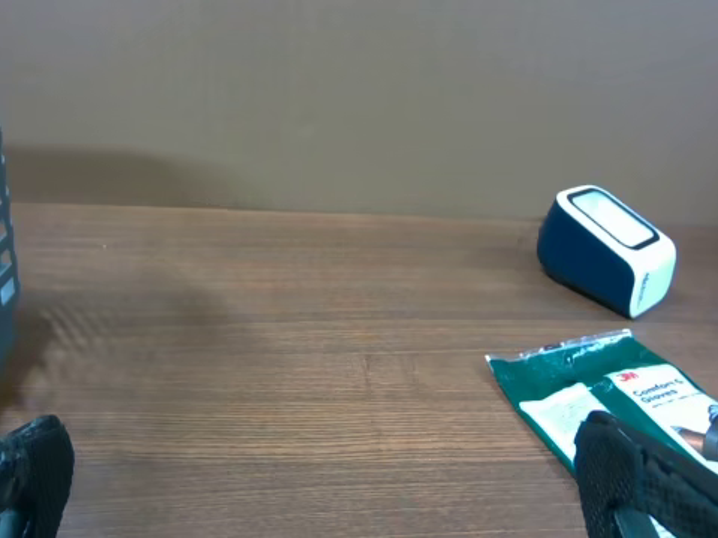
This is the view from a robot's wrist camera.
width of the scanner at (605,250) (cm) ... 13
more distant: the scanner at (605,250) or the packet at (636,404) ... scanner
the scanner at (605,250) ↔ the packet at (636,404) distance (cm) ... 17
